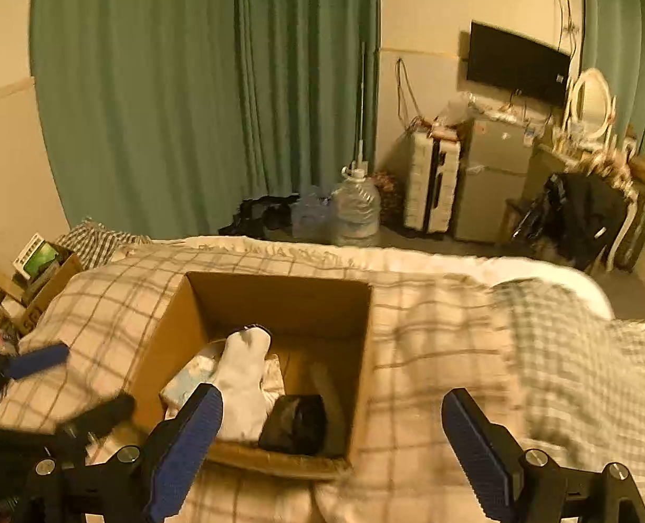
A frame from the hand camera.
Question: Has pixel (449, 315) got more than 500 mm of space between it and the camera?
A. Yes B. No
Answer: B.

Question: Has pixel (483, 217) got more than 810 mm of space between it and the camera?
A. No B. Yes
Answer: B.

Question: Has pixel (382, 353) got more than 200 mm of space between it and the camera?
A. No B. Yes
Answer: B.

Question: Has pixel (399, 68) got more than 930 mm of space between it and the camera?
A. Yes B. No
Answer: A.

